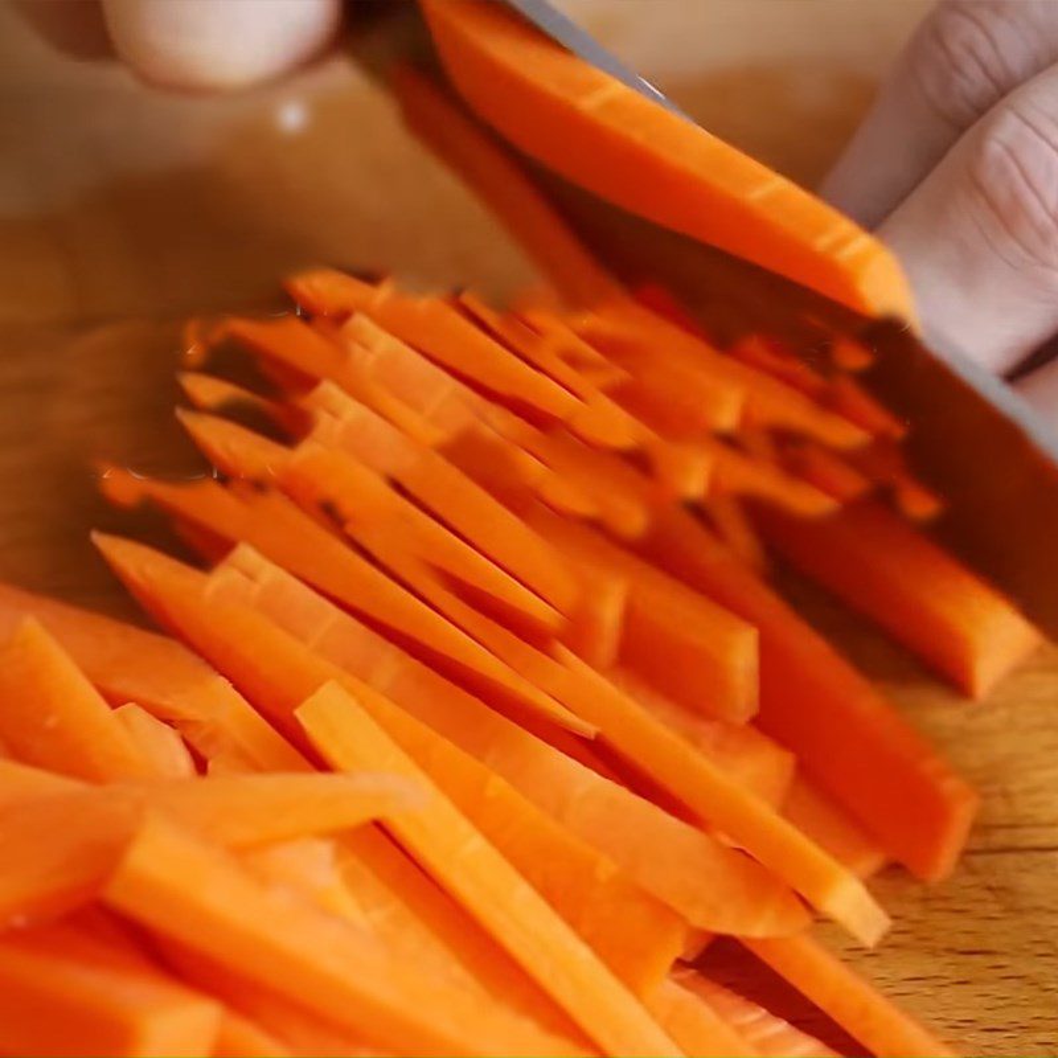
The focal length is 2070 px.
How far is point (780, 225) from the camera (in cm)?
18.1
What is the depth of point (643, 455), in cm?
20.1
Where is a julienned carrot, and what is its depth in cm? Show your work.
Position in the image: (533, 765)
Edge pixels: (226, 564), (792, 929)
Span in the image = sqrt((792 - 226)^2 + (929 - 564)^2) = 673 px
Real span: about 6.0 cm
Depth = focal length * real span / span in the image = 2070 * 6.0 / 673 = 18.5 cm
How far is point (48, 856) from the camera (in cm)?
16.0
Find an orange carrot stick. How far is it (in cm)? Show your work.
Position in the image: (832, 714)
Edge pixels: (663, 519), (956, 857)
Span in the image = sqrt((956 - 663)^2 + (857 - 519)^2) = 447 px
Real span: about 4.2 cm
Depth = focal length * real span / span in the image = 2070 * 4.2 / 447 = 19.4 cm
